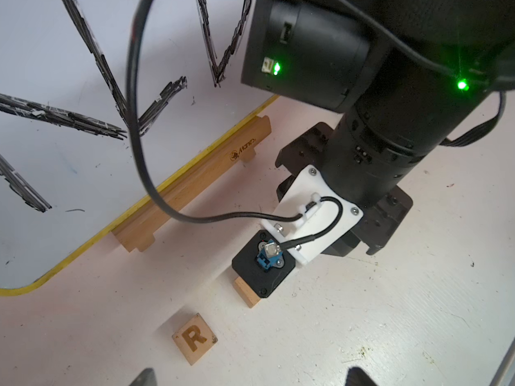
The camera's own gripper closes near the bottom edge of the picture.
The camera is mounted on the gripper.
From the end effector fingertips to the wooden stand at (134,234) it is 19.0 centimetres.
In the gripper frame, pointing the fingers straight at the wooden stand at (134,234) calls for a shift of 10.5 centimetres to the left and 2.7 centimetres down.
